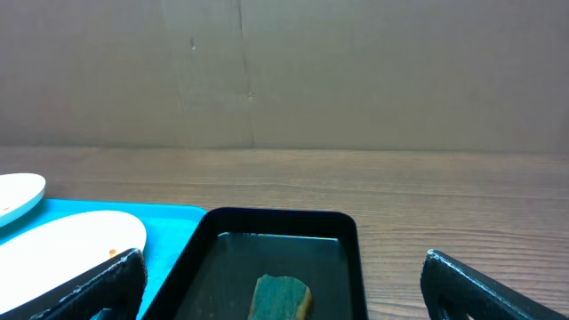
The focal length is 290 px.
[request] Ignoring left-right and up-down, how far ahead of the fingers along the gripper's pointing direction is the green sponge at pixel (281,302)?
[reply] 110 millimetres
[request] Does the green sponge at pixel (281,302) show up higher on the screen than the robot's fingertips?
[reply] No
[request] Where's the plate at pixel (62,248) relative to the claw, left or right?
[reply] Left
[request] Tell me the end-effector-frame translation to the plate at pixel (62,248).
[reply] Left 282 millimetres, down 184 millimetres and forward 210 millimetres
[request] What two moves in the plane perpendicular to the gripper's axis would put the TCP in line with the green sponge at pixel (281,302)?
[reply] Left 1 millimetre; down 154 millimetres
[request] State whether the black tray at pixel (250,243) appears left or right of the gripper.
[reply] Left
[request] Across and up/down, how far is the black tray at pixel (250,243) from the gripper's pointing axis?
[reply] Left 42 millimetres and down 179 millimetres
